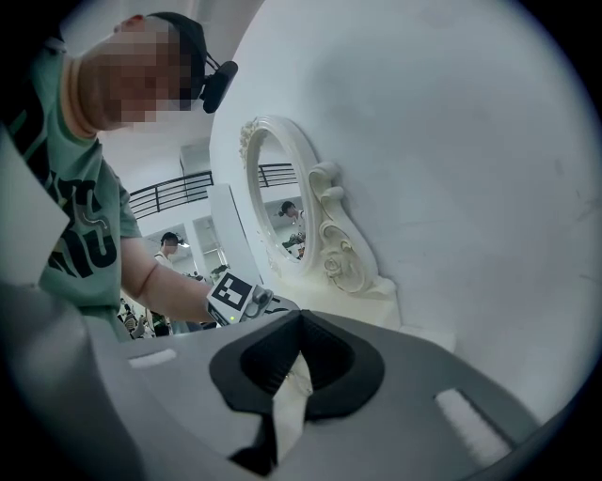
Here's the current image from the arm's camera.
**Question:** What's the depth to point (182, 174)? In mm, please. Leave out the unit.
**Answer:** 3032

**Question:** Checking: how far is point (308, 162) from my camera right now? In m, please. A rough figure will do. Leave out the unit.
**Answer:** 0.32

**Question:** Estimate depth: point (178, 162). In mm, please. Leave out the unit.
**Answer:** 3003

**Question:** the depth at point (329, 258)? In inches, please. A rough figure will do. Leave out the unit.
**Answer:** 14

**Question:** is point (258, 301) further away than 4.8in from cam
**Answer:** Yes.

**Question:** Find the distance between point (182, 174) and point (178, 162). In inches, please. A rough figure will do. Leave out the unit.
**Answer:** 18

